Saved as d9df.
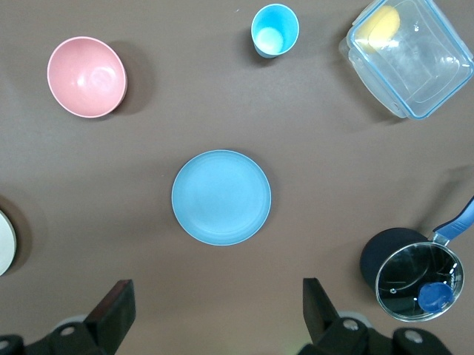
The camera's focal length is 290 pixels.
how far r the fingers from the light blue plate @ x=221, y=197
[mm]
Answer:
426
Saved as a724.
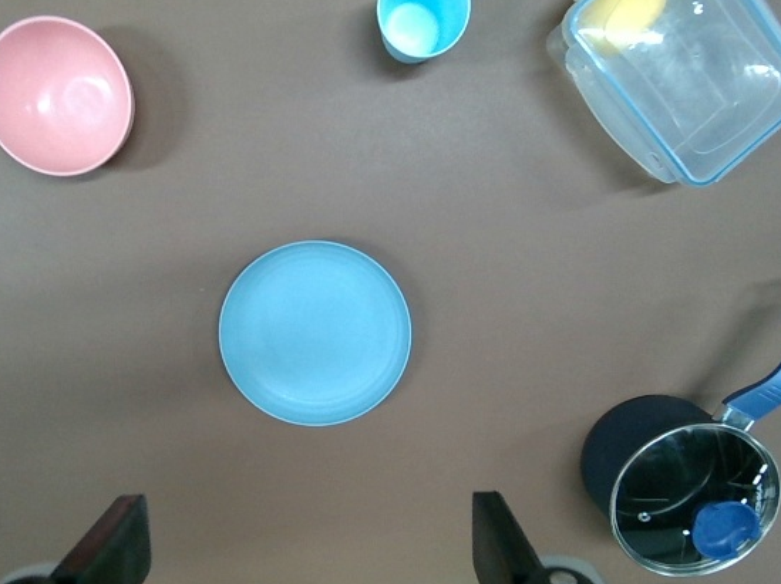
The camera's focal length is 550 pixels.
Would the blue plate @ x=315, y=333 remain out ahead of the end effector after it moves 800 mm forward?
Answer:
No.
